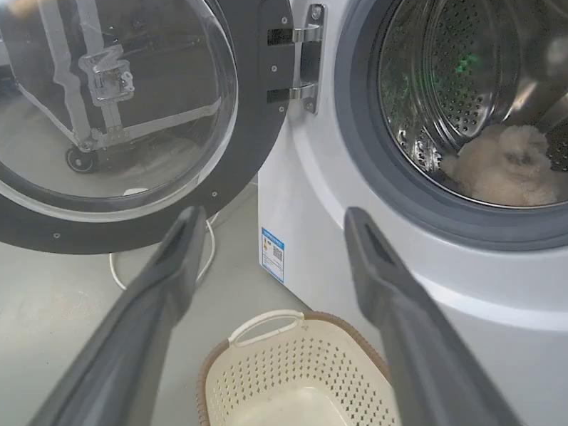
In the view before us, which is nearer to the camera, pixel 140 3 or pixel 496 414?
pixel 496 414

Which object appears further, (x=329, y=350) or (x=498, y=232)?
(x=329, y=350)

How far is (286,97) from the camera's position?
1.549ft

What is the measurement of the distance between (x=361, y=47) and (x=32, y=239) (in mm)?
472

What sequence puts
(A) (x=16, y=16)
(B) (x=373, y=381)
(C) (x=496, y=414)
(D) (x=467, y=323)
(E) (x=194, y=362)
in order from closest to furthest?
1. (C) (x=496, y=414)
2. (A) (x=16, y=16)
3. (D) (x=467, y=323)
4. (B) (x=373, y=381)
5. (E) (x=194, y=362)

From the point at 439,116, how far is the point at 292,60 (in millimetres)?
433

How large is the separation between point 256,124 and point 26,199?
0.917 feet

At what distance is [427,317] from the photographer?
0.074 meters

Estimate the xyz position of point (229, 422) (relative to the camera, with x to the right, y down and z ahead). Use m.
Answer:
(-0.083, 0.316, 0.532)

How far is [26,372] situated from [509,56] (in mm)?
1031

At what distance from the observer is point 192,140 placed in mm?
374

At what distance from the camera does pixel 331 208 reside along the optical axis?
0.542 meters

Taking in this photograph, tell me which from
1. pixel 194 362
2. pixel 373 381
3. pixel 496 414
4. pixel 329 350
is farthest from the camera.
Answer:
pixel 194 362

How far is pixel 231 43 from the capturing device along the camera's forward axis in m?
0.385

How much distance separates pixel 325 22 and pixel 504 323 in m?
0.410

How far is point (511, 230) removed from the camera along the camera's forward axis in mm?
371

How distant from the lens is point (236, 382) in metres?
0.529

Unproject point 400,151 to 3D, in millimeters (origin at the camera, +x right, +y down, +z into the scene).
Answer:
(173, -93, 526)

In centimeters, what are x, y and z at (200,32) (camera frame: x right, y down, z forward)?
(-7.8, -17.0, 31.6)

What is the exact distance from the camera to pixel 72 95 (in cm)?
31.5

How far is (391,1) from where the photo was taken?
38.7 cm

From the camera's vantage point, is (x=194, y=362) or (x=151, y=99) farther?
(x=194, y=362)

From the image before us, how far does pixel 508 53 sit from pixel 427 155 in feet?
0.730
